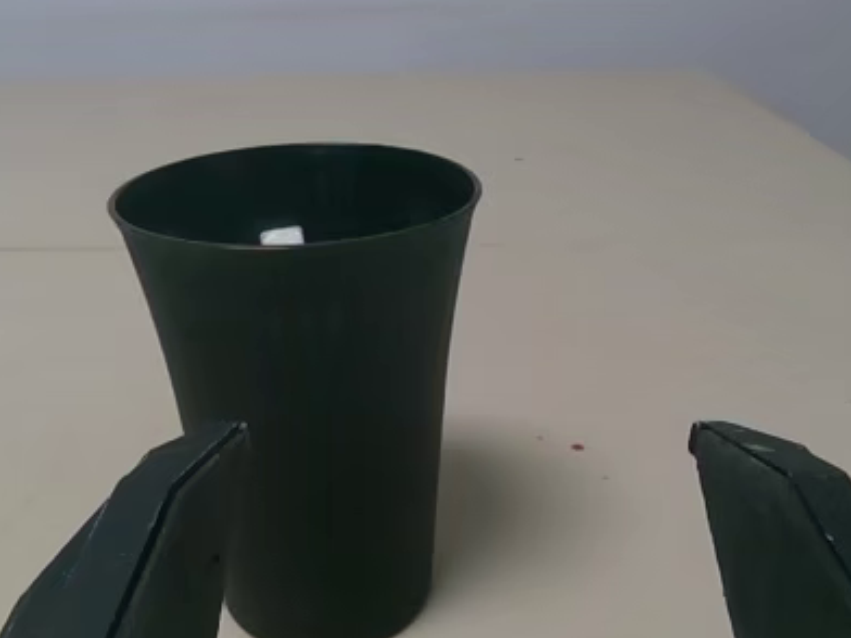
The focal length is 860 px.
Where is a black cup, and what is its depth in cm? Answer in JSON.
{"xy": [313, 341], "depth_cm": 17.0}
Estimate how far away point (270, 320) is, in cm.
16.6
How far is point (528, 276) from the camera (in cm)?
44.5
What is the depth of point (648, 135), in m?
0.710
